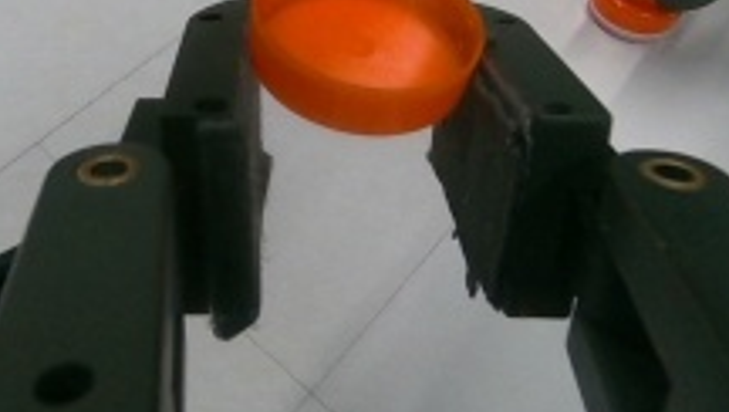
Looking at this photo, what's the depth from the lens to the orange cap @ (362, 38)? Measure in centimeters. 9.9 centimetres
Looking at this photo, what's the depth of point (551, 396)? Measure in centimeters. 16.2 centimetres
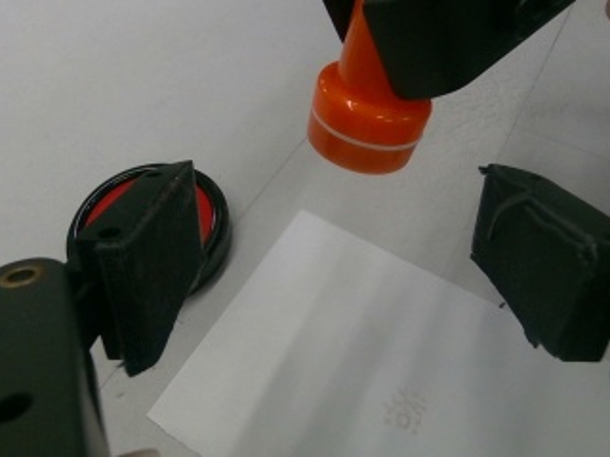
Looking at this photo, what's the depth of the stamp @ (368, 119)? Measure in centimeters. 8.2 centimetres
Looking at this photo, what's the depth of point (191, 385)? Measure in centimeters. 15.4 centimetres
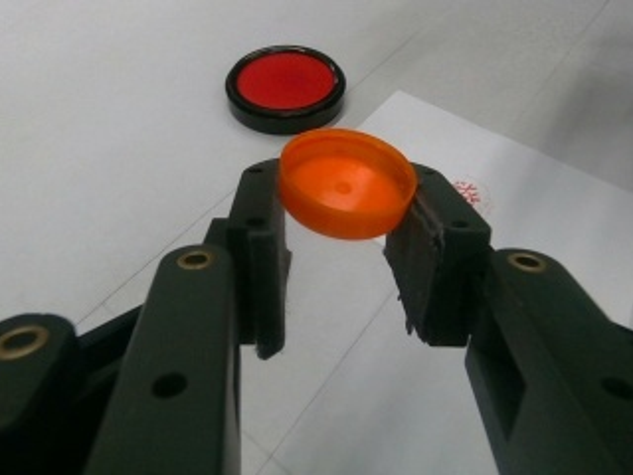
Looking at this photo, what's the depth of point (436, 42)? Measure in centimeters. 29.4 centimetres
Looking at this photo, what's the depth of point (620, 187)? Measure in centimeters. 21.9 centimetres
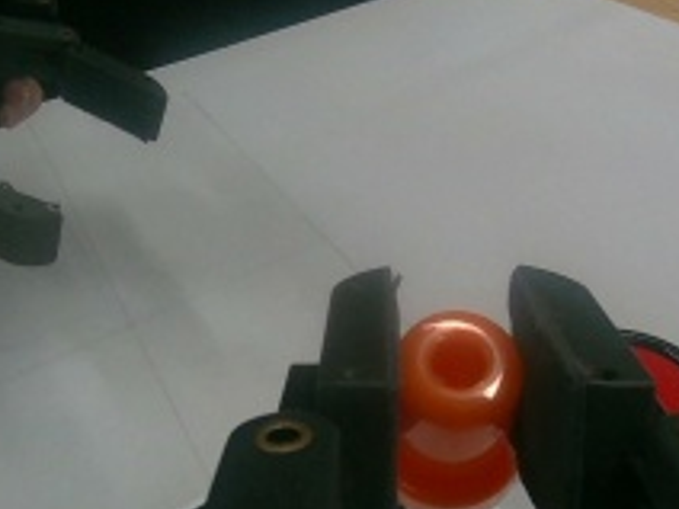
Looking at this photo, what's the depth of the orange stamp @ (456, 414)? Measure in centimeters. 8.9 centimetres
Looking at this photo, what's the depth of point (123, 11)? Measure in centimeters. 56.3 centimetres
